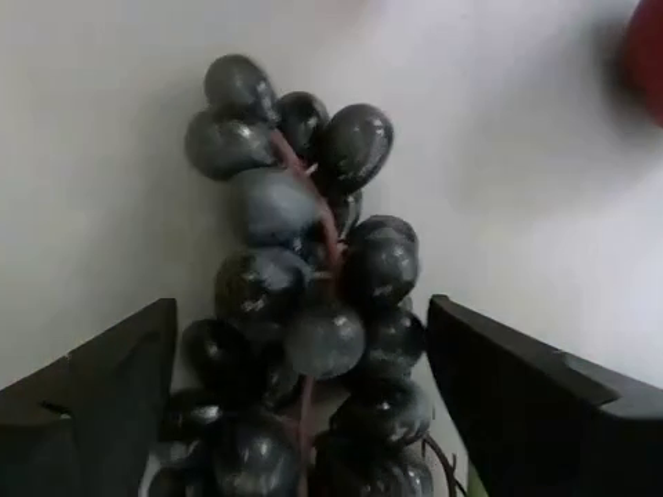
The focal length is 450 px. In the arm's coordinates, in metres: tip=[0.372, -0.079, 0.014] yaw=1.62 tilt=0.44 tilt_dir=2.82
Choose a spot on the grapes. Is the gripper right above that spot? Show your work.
Grapes: at (299, 289)
Spot straight below the gripper: (311, 319)
Error right in the picture ≈ -0.005 m
Error up in the picture ≈ 0.008 m
Picture right, in the arm's axes = (cos(yaw), sin(yaw)) = (cos(1.62), sin(1.62)) = (-0.049, 0.999)
Picture up, in the arm's axes = (-sin(yaw), cos(yaw)) = (-0.999, -0.049)
Move = error right × picture right + error up × picture up = -0.005 × (-0.049, 0.999) + 0.008 × (-0.999, -0.049) = (-0.008, -0.005) m
Goal = tip + move = (0.372, -0.079) + (-0.008, -0.005) = (0.364, -0.084) m
Length of the move = √((-0.008)² + (-0.005)²) = 0.009 m
Lined up (within 0.02 m)? 0.009 < 0.02, so yes
